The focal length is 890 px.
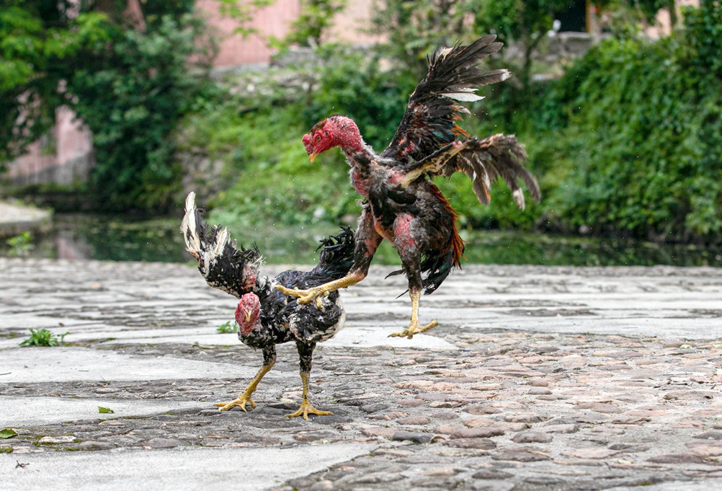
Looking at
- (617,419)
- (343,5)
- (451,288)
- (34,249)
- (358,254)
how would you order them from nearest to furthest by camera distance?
(617,419) < (358,254) < (451,288) < (34,249) < (343,5)

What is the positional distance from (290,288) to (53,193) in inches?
880

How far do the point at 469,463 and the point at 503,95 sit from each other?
1674 centimetres

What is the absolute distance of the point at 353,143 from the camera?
4.27 meters

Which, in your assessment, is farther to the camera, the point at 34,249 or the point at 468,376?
the point at 34,249

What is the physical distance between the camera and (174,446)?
10.8 feet

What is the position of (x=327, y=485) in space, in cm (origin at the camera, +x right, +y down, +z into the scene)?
(-10, 75, 279)

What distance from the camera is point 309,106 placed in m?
21.1

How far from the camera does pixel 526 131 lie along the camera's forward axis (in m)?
18.5

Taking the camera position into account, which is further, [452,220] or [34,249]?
[34,249]

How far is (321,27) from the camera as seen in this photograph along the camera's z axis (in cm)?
2165

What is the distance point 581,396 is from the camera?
3986mm

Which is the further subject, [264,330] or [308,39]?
[308,39]

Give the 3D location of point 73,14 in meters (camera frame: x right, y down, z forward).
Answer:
(-7.50, -6.04, 23.32)

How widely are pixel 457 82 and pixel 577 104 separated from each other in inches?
544

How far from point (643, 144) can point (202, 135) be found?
10.8 m

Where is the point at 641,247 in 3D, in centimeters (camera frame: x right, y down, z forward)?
(443, 3, 1408)

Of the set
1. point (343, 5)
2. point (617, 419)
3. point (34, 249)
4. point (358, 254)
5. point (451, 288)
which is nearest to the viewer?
point (617, 419)

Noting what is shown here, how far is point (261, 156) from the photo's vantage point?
20.6 meters

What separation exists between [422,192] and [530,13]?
14.6 meters

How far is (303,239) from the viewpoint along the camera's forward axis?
15941mm

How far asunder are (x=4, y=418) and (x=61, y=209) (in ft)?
72.6

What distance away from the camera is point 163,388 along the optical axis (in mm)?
4372
